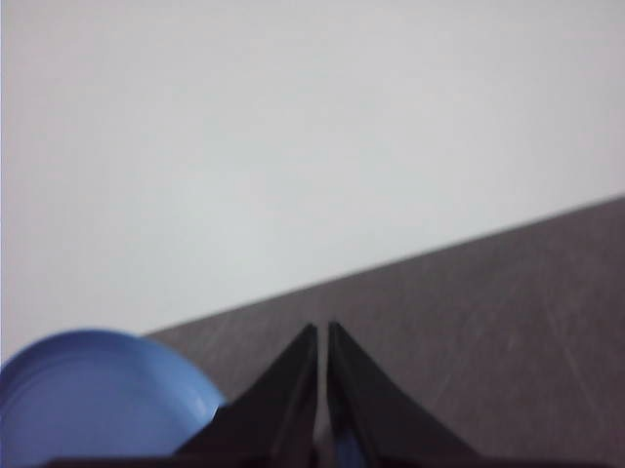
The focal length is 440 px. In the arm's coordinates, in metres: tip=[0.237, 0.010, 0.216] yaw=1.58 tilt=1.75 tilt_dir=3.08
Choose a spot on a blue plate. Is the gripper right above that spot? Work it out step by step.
Blue plate: at (90, 392)
Going straight down, the gripper lands: below the image
Error right in the image ≈ -0.196 m
Error up in the image ≈ 0.178 m
Image right, in the arm's axes = (cos(yaw), sin(yaw)) = (cos(1.58), sin(1.58)) = (-0.009, 1.000)
Image up, in the arm's axes = (-sin(yaw), cos(yaw)) = (-1.000, -0.009)
Move = error right × image right + error up × image up = -0.196 × (-0.009, 1.000) + 0.178 × (-1.000, -0.009) = (-0.176, -0.198) m
Goal = tip + move = (0.237, 0.010) + (-0.176, -0.198) = (0.061, -0.188) m
Length of the move = √((-0.176)² + (-0.198)²) = 0.265 m
Lined up (within 0.02 m)? 0.265 ≥ 0.02, so no
